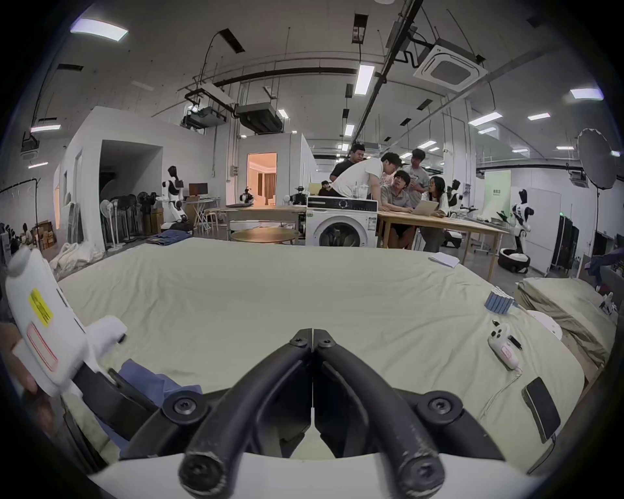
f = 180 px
closest to cam between the point at (231, 137) and the point at (417, 355)? The point at (417, 355).
Calculate the distance from the point at (402, 109) to the point at (453, 181). [feet] A rough figure will do. 18 ft.
the point at (453, 181) vs the point at (229, 166), which is further away The point at (229, 166).
Tell me the distance between the point at (417, 355) and the point at (231, 137). [feet] A rough figure will do. 23 ft.
